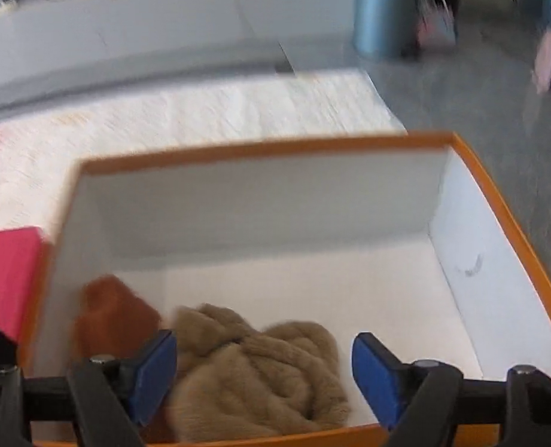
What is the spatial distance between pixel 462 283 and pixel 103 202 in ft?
0.94

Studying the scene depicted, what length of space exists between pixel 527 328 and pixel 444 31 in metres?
1.68

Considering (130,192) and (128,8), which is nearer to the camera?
(130,192)

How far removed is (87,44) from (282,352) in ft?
5.46

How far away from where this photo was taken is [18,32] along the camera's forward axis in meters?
1.43

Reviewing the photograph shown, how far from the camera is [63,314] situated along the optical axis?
24.4cm

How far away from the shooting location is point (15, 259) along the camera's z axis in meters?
0.23

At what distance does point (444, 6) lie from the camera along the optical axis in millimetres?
1559

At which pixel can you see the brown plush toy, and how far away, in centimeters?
(258, 382), 24.1 centimeters

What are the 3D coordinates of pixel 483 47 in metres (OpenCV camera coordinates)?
(0.914, -0.779, 1.724)

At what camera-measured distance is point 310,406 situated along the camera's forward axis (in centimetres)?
24.8

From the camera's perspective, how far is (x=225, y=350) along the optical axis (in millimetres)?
256

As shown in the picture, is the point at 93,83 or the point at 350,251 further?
the point at 93,83

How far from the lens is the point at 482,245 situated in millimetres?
298

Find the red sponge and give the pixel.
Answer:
(115, 316)

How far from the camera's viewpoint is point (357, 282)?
366 millimetres

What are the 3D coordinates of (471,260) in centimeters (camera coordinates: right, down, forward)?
(14.7, 2.7, 31.5)

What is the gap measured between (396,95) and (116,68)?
3.433ft

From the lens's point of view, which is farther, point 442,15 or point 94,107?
point 442,15
